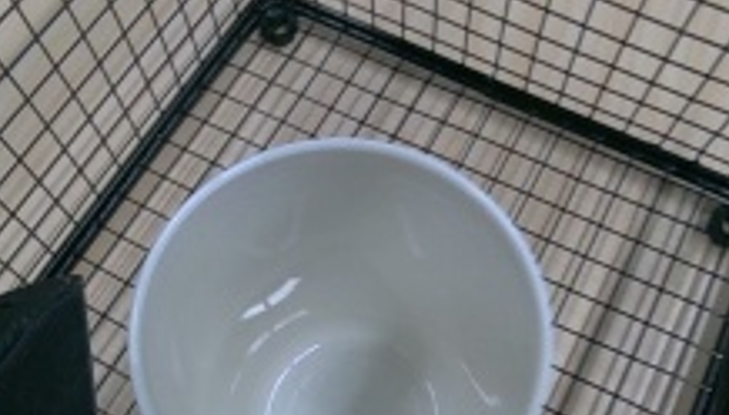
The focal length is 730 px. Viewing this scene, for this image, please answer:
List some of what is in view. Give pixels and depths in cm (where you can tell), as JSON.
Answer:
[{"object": "basket", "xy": [570, 78]}, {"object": "cup", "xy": [342, 336], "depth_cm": 23.2}]

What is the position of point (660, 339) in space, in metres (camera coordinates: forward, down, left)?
(0.233, 0.043, -0.095)

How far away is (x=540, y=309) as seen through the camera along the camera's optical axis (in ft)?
0.405

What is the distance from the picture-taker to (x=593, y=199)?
0.842ft

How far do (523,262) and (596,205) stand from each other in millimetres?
139

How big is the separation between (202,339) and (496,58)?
6.31 inches

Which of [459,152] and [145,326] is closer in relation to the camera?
[145,326]

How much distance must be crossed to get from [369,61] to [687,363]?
0.155m

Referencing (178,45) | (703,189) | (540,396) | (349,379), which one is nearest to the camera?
(540,396)

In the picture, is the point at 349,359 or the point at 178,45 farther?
the point at 178,45

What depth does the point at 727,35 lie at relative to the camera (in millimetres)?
290

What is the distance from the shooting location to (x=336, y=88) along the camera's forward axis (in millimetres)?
279

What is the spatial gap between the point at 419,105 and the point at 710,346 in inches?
5.09

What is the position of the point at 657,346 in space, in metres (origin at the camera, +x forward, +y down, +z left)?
(0.232, 0.045, -0.093)

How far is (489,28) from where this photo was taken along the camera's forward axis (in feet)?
0.958

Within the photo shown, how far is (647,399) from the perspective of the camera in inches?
8.82

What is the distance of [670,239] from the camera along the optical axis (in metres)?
0.248

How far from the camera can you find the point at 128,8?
30.0 centimetres
